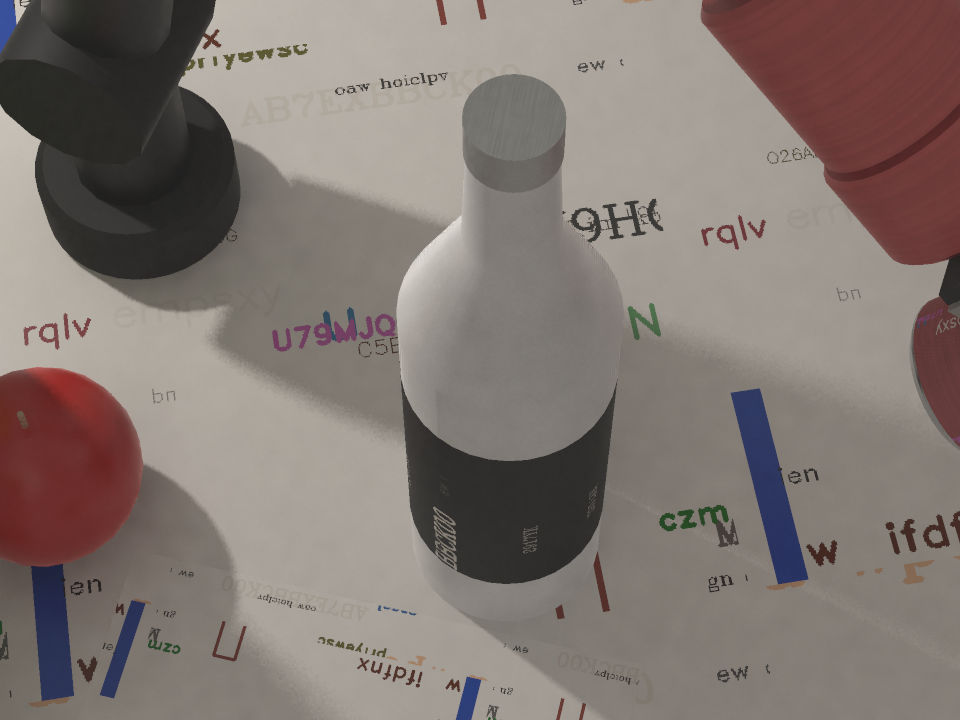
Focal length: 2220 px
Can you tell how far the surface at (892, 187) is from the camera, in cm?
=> 73.7
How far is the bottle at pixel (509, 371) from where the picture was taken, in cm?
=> 71.0
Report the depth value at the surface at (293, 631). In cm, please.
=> 88.4
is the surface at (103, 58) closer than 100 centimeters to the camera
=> Yes.
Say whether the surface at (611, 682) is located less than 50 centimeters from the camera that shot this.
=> No.
